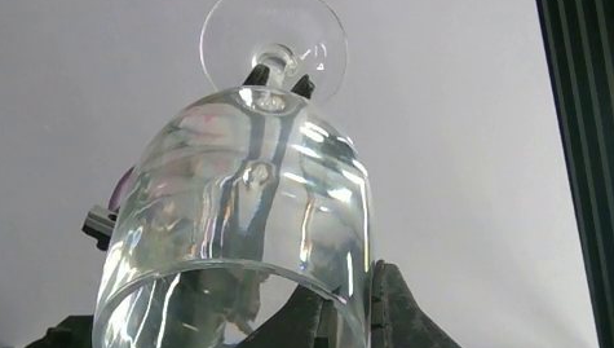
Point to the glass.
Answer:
(238, 199)

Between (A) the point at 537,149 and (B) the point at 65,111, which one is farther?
(A) the point at 537,149

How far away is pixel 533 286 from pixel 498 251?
0.092m

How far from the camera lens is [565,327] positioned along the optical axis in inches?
36.66

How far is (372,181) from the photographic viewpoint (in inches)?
35.07

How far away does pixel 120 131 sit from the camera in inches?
33.49

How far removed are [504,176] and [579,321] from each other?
297 millimetres

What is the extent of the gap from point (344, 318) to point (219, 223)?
0.112 ft

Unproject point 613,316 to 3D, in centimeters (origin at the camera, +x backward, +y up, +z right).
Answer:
(-283.2, -76.6, 165.4)

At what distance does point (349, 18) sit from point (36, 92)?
472 mm

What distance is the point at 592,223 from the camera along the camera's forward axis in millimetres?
2890

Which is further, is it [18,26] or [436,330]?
[18,26]

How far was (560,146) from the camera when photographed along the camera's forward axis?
92.6 centimetres

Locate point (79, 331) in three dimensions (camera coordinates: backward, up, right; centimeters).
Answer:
(-32.8, -9.1, -12.9)

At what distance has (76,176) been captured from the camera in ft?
2.769

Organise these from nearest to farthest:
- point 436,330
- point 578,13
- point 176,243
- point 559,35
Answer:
point 436,330 < point 176,243 < point 578,13 < point 559,35

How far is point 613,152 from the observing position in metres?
2.627

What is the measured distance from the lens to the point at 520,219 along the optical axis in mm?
919
